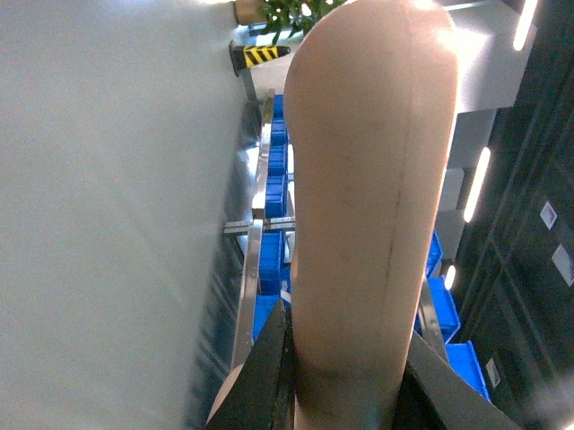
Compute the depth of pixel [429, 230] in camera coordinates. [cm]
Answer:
The camera's distance to pixel [429, 230] comes out to 6.5 cm.
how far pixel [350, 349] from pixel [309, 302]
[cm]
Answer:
Straight-line distance, pixel [350, 349] to pixel [309, 302]: 1.2 cm.
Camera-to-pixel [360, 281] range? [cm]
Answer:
The distance between the lens and pixel [360, 281] is 6.4 cm.
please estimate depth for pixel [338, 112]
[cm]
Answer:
Measured from the camera, pixel [338, 112] is 5.8 cm away.
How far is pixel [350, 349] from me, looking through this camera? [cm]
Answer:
Looking through the camera, pixel [350, 349] is about 6.9 cm away.
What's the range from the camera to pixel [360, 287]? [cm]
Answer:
Measured from the camera, pixel [360, 287] is 6.4 cm away.
